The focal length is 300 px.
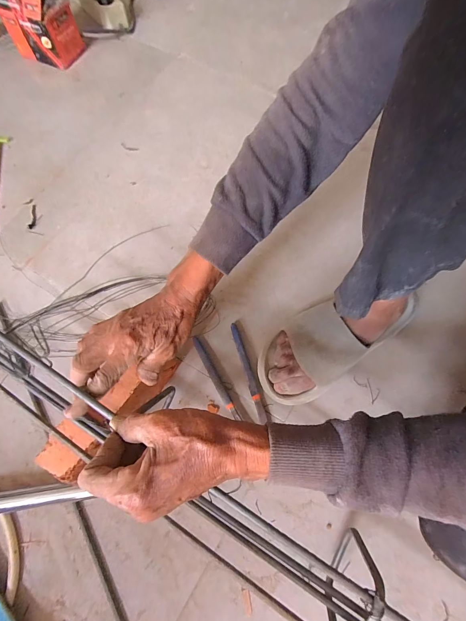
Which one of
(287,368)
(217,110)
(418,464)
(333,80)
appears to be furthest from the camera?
(217,110)

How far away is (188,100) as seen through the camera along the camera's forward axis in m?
0.729

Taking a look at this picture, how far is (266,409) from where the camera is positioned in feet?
1.411

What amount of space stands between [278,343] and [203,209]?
0.310m

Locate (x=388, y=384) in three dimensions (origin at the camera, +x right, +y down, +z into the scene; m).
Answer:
(0.238, 0.120, 0.452)

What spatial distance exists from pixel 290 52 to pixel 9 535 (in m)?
1.135

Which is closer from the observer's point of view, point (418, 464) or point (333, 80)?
point (418, 464)

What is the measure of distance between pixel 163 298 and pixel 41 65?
2.526ft

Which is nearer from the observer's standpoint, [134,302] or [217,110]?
[134,302]

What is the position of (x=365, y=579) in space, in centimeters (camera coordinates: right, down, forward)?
(16.0, 32.8, 32.1)

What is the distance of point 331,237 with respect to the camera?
0.568 m

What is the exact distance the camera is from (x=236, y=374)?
0.455 meters

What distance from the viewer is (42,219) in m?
0.569

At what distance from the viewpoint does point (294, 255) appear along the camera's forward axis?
0.543 metres

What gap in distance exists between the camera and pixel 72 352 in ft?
1.515

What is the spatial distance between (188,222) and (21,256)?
297 millimetres

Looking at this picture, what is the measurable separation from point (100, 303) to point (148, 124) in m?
0.411

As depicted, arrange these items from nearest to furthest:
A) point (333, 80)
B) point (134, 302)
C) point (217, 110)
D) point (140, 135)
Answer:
point (333, 80) < point (134, 302) < point (140, 135) < point (217, 110)

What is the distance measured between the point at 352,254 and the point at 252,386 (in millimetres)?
310

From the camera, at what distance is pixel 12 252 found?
53.1 centimetres

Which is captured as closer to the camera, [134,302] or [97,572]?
[97,572]

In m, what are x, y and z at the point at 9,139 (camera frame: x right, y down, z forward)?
(-0.454, -0.335, 0.650)

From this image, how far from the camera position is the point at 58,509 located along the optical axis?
36.5cm
